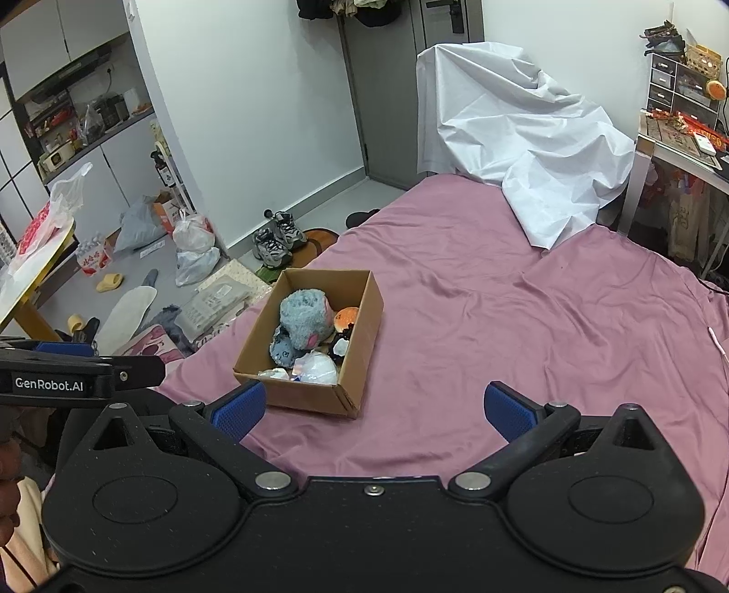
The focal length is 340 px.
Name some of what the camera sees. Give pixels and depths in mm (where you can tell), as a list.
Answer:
- fluffy grey-blue plush (303, 317): 487 mm
- cardboard box (297, 395): 403 mm
- white sheet (524, 142): 777 mm
- pink bed sheet (501, 319): 498 mm
- burger-shaped toy (347, 317)

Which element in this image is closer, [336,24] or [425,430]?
[425,430]

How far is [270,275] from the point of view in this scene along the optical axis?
1377 mm

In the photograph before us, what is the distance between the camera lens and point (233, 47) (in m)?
1.02

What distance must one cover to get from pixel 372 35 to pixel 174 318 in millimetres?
1534

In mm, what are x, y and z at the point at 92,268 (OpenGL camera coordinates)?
(-1865, 212, -1679)

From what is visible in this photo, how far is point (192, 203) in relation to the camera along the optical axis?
57.43 inches

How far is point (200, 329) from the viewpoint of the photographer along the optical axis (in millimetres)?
1131

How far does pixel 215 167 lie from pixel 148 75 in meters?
0.53

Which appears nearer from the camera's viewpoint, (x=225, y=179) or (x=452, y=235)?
(x=452, y=235)

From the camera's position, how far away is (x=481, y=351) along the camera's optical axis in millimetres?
465

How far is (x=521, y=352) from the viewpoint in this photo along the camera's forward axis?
44.8 cm

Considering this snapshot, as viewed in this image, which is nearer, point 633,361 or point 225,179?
point 633,361

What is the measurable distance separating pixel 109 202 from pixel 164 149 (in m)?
1.04

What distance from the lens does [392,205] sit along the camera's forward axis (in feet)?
2.55

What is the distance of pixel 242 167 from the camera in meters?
1.35

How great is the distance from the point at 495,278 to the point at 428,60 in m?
0.65

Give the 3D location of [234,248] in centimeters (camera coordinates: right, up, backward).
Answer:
(-65.0, 24.1, -148.9)
